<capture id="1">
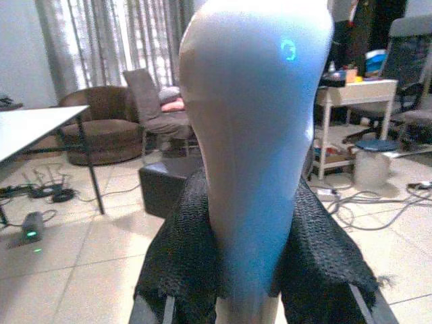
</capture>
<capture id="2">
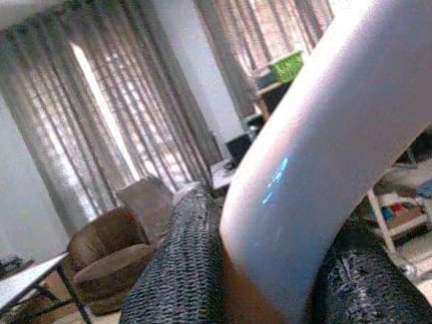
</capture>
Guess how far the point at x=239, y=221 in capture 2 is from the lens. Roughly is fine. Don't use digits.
seventy-two millimetres

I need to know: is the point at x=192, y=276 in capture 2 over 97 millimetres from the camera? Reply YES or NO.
NO

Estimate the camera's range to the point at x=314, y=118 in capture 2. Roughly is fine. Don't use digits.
sixty-eight millimetres

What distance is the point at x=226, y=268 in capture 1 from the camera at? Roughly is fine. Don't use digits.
sixty-five millimetres

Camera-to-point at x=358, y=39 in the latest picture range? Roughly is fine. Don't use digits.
sixty-eight millimetres

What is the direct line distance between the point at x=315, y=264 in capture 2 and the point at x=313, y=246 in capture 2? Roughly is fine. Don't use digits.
three millimetres

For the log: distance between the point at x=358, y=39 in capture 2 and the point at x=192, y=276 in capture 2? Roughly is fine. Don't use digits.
forty-seven millimetres

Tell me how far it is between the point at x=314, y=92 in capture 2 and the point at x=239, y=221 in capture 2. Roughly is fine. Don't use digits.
twenty-six millimetres

